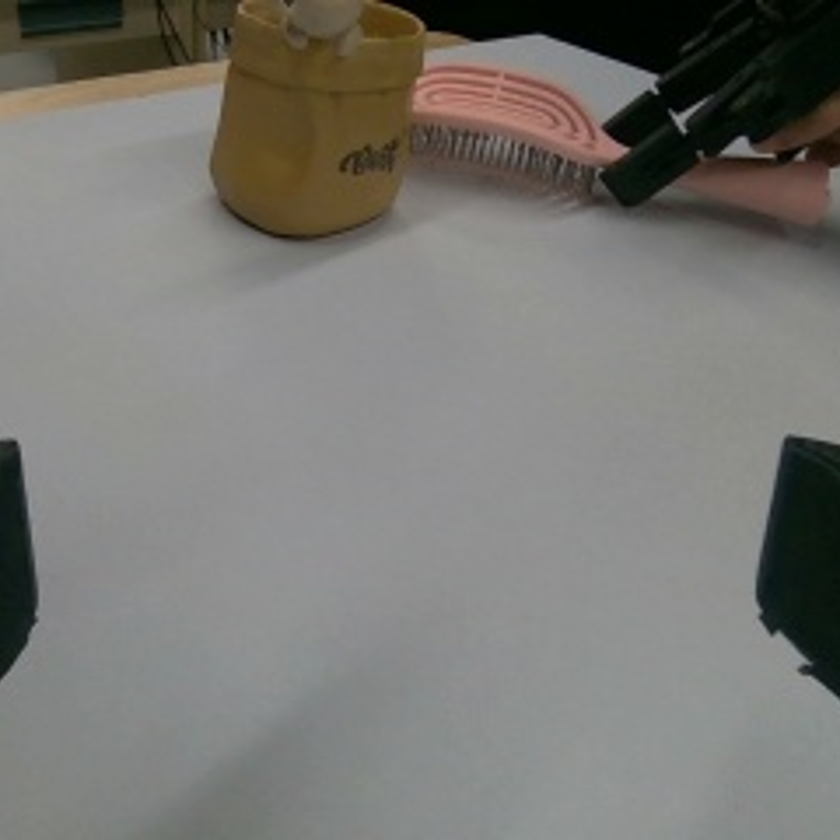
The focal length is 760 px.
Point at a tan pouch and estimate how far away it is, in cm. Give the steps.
Position in the image: (316, 106)
Edges: (223, 103), (406, 130)
Size in pixels = sqrt((406 - 223)**2 + (130 - 103)**2) = 185 px
Physical size ~ 7.4 cm
Distance from the camera = focal length * physical size / size in pixels = 760 * 7.4 / 185 = 30.4 cm
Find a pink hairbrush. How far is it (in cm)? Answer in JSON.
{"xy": [498, 120], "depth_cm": 36.0}
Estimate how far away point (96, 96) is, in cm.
46.8
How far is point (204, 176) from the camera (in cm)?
35.5
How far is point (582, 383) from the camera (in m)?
0.258
